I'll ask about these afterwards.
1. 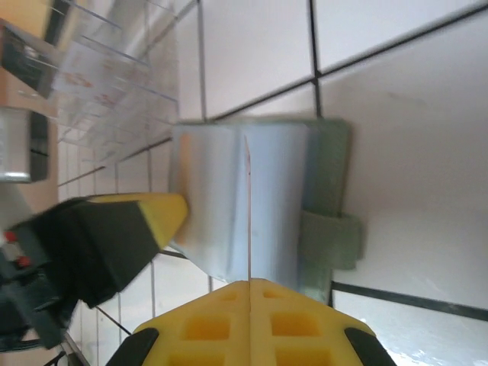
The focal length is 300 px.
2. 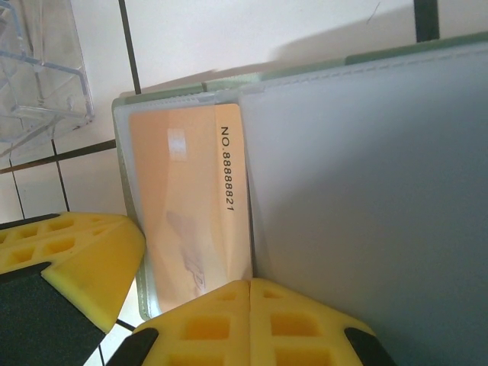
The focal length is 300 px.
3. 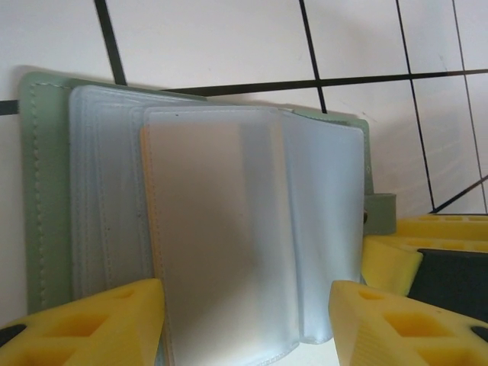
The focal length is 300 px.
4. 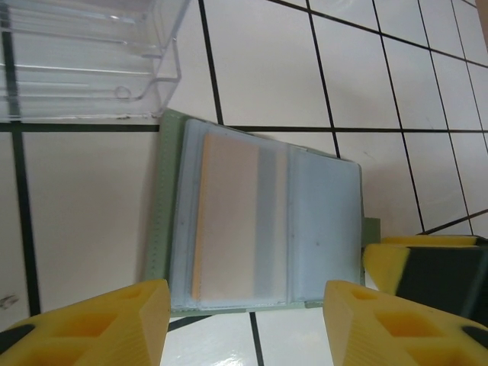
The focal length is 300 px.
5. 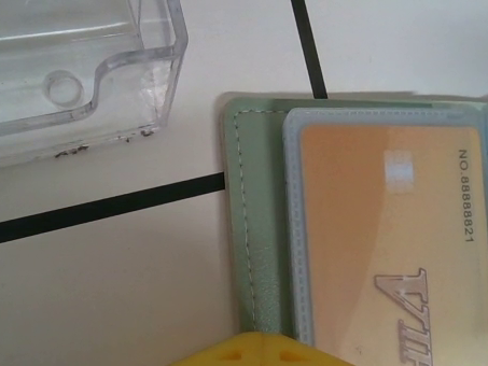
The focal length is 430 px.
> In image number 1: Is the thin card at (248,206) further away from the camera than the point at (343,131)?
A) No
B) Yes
B
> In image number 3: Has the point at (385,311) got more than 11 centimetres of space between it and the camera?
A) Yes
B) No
B
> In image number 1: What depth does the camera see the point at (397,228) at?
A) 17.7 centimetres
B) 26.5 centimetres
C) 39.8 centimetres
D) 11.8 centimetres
D
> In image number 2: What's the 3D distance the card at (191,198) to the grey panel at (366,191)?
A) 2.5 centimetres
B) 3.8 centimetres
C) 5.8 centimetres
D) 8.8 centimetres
C
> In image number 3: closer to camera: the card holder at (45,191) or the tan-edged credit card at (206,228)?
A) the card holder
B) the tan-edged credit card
A
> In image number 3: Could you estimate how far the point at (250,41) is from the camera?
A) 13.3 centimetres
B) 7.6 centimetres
A
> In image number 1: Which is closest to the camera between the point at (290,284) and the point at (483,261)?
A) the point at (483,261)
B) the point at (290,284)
A
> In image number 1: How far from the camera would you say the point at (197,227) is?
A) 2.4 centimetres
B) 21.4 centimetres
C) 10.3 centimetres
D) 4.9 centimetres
B
